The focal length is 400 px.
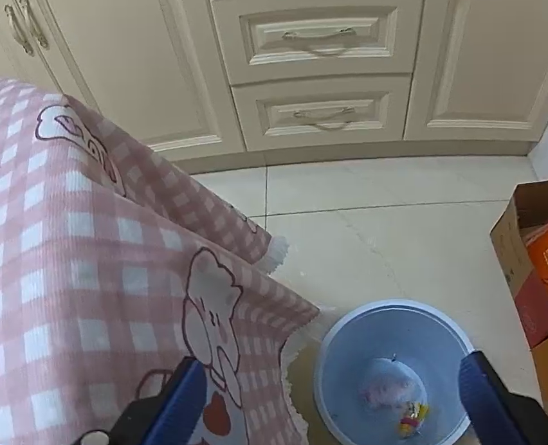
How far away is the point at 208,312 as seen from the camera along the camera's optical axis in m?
0.211

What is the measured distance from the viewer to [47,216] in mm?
151

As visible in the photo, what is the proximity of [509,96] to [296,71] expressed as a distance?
52.1 cm

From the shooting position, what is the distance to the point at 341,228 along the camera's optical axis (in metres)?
0.955

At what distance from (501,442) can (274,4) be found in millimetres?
764

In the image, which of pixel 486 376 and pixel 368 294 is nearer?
pixel 486 376

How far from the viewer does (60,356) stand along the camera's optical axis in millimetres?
118

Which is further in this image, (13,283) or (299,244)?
(299,244)

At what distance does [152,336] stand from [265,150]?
906 millimetres

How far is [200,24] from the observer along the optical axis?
707 millimetres

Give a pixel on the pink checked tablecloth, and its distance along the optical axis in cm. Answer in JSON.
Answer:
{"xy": [38, 238], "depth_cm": 14.5}

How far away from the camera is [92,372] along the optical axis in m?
0.123

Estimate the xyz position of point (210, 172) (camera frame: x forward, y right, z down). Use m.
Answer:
(1.108, -0.180, -0.143)

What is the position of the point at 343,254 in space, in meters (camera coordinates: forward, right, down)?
(0.917, 0.163, 0.076)

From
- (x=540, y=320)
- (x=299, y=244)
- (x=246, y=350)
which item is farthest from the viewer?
(x=299, y=244)

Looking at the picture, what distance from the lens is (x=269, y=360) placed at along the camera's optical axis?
0.294 m

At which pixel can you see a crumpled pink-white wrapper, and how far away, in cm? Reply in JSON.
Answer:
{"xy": [389, 384], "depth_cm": 69.8}

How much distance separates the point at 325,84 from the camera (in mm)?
836

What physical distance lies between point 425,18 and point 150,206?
2.189ft

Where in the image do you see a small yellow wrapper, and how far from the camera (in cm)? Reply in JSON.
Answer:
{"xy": [413, 415], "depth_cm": 65.7}

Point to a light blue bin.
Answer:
[337, 335]
